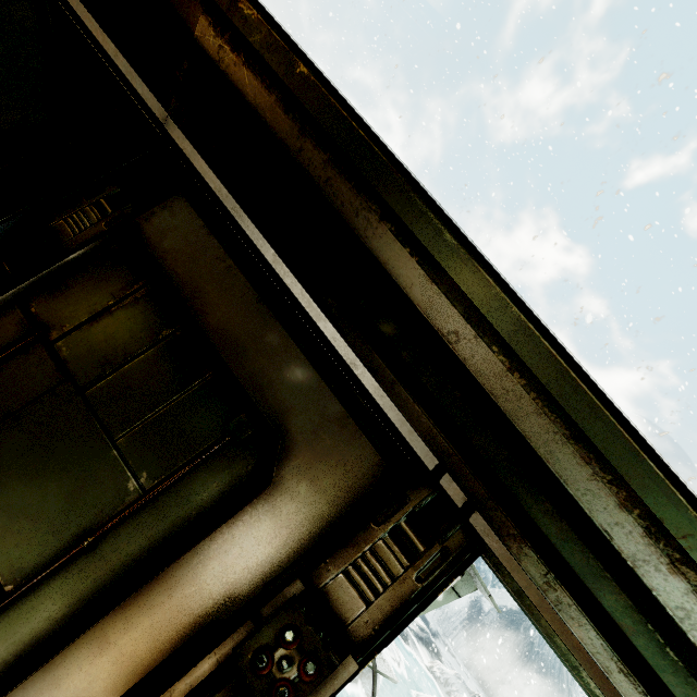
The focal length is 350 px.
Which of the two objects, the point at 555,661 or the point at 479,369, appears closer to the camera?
the point at 479,369

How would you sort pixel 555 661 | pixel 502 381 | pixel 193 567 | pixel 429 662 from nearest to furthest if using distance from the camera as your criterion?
pixel 502 381, pixel 193 567, pixel 429 662, pixel 555 661

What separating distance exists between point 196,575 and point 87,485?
486 millimetres

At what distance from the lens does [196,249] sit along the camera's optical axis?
1.37 meters

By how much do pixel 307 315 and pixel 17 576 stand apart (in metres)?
1.27

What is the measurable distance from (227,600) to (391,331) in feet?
3.35

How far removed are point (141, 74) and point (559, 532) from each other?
2270 mm

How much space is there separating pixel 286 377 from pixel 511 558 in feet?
3.19

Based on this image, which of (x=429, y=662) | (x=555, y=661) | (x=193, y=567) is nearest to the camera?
(x=193, y=567)

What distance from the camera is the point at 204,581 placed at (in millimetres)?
1132

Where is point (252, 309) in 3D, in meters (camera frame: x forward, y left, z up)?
(1.33, 0.37, 0.15)

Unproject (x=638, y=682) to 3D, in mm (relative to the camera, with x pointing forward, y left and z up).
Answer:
(1040, -866, -996)

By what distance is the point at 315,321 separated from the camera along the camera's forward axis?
4.28 ft

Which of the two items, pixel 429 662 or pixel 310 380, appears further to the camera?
pixel 429 662

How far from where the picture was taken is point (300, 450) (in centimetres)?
123

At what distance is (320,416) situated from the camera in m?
1.26

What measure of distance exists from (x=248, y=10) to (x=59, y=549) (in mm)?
1852

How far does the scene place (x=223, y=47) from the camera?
119cm

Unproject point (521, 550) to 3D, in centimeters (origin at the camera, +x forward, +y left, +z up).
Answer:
(112, -56, -65)

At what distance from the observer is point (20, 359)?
1267mm

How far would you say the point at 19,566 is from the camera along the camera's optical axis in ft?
3.71

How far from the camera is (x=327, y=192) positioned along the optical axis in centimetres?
114
